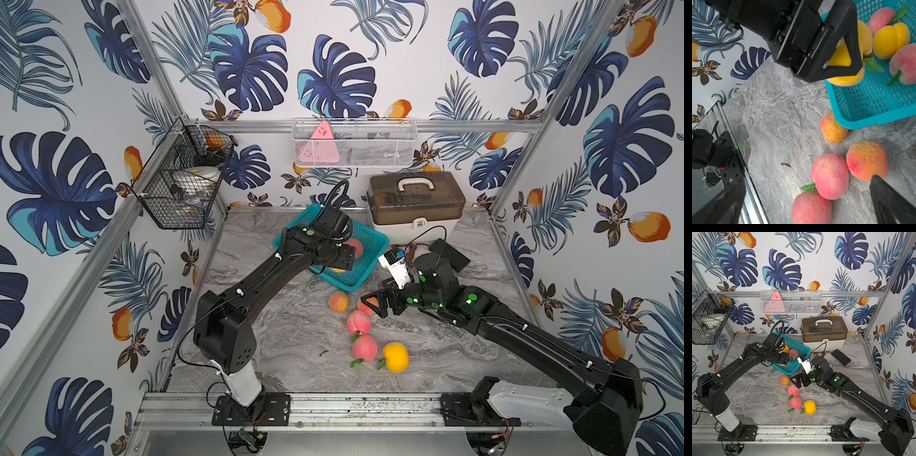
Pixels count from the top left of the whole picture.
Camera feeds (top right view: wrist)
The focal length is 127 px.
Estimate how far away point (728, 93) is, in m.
0.635
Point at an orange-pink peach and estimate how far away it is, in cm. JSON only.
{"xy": [866, 158], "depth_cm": 21.8}
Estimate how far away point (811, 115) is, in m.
0.379
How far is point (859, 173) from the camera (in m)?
0.222
